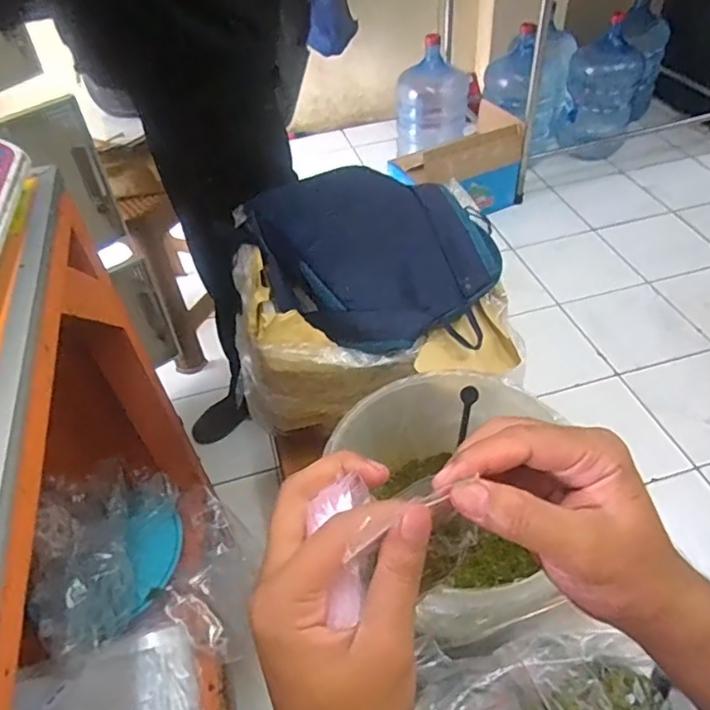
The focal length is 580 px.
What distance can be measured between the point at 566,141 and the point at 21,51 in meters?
1.776

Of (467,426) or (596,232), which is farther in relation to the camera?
(596,232)

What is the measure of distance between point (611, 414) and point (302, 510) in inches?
51.18

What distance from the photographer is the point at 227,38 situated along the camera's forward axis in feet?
2.826

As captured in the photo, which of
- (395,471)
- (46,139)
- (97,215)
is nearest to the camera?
(395,471)

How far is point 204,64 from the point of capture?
0.881 metres

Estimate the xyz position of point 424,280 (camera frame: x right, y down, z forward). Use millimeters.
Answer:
(86, -92, 718)

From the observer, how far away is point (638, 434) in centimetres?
135.1

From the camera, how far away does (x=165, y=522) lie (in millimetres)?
917

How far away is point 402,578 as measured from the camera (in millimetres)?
242

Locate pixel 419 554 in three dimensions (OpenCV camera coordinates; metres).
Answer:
(0.027, 0.085, 0.246)

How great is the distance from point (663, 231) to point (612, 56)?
0.706 metres

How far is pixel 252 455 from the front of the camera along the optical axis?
4.286 feet

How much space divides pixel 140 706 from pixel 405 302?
2.015 ft

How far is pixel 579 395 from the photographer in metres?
1.445

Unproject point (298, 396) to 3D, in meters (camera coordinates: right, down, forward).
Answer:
(-0.070, 0.052, 0.718)

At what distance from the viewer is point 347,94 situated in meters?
2.337

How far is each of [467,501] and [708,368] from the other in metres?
1.344

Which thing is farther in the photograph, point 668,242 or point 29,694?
point 668,242

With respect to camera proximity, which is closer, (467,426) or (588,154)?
(467,426)

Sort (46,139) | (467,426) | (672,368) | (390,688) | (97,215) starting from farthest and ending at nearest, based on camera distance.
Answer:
(672,368), (97,215), (46,139), (467,426), (390,688)

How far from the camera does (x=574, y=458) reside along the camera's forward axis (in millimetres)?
259

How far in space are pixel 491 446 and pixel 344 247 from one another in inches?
20.75
